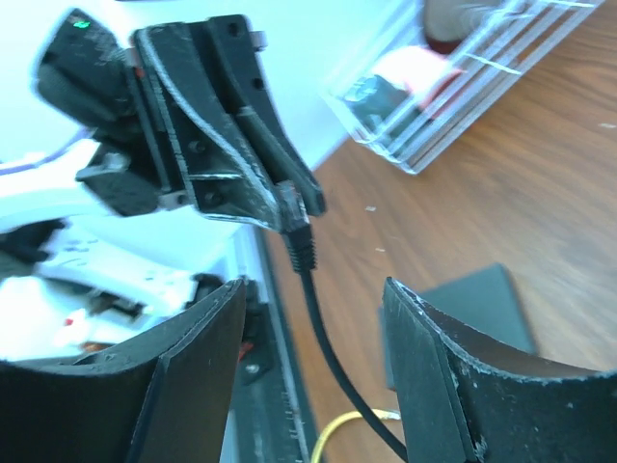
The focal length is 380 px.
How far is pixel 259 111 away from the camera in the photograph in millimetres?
185

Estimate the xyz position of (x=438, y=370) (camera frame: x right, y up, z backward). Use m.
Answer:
(0.026, -0.028, -0.079)

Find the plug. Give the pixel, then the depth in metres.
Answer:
(297, 227), 0.166 metres

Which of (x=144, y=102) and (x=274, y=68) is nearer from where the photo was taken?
(x=144, y=102)

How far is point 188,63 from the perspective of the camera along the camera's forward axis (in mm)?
183

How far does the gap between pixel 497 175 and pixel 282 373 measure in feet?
1.366

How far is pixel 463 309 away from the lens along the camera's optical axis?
40.8 cm

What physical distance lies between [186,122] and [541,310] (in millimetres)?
370

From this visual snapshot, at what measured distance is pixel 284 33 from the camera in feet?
2.216

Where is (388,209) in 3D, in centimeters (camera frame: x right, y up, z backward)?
(11.5, 4.4, -59.8)

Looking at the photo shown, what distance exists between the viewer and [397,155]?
22.44 inches

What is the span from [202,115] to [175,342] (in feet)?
0.406

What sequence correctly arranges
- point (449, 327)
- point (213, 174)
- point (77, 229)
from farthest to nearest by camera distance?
point (77, 229), point (213, 174), point (449, 327)

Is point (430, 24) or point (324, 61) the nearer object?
point (430, 24)

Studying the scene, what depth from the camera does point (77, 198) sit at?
345 millimetres

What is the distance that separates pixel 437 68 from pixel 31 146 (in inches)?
27.58

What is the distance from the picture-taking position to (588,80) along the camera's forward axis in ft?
1.527

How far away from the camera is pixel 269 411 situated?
1.833 ft
